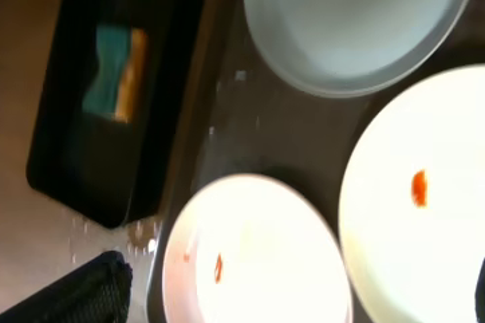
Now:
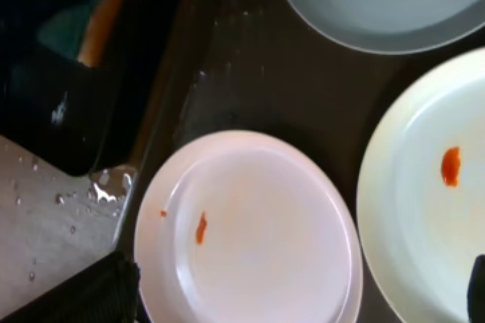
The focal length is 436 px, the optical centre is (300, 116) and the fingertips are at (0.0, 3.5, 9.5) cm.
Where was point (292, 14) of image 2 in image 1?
[277, 70]
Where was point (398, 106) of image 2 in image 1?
[365, 137]
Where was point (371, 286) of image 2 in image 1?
[360, 308]
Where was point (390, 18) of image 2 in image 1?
[355, 62]
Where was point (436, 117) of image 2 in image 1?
[400, 143]
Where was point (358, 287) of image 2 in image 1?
[350, 312]
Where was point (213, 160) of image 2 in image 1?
[225, 203]
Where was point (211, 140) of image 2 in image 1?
[221, 184]
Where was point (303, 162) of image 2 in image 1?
[297, 199]
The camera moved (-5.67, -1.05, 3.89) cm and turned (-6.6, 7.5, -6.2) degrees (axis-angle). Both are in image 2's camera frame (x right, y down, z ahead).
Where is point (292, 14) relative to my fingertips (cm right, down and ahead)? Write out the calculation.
Same point in image 1: (277, 70)
Lens distortion: small
Corrected for the turn = (277, 70) rotated by (6.6, -7.5, 6.2) degrees = (226, 12)
Parallax in x = 226 - 292 = -66 px
Pixels from centre = 226 - 300 = -74 px
Depth = (focal length * move right - pixels from centre * move ahead) / parallax = (436 * (-5.67) - (-74) * 3.89) / (-66) = (-2472.12 - (-287.86)) / (-66) = -2184.26 / (-66) = 33.1 cm
Right of the camera = (x - centre x) * depth / focal length = (292 - 300) * 33.1 / 436 = -0.6 cm
Down from the camera = (y - centre y) * depth / focal length = (14 - 116) * 33.1 / 436 = -7.7 cm
Offset = (right, down, depth) - fingertips = (-0.6, -7.7, 33.1) - (0.0, 3.5, 9.5) = (-0.6, -11.2, 23.6) cm
Between the fingers? no
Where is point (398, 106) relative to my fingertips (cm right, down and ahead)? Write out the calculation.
Same point in image 1: (365, 137)
Lens distortion: small
Corrected for the turn = (365, 137) rotated by (6.6, -7.5, 6.2) degrees = (308, 91)
Parallax in x = 308 - 398 = -90 px
Pixels from centre = 308 - 300 = 8 px
Depth = (focal length * move right - pixels from centre * move ahead) / parallax = (436 * (-5.67) - 8 * 3.89) / (-90) = (-2472.12 - 31.12) / (-90) = -2503.24 / (-90) = 27.8 cm
Right of the camera = (x - centre x) * depth / focal length = (398 - 300) * 27.8 / 436 = 6.2 cm
Down from the camera = (y - centre y) * depth / focal length = (106 - 116) * 27.8 / 436 = -0.6 cm
Offset = (right, down, depth) - fingertips = (6.2, -0.6, 27.8) - (0.0, 3.5, 9.5) = (6.2, -4.1, 18.3) cm
Between the fingers? no
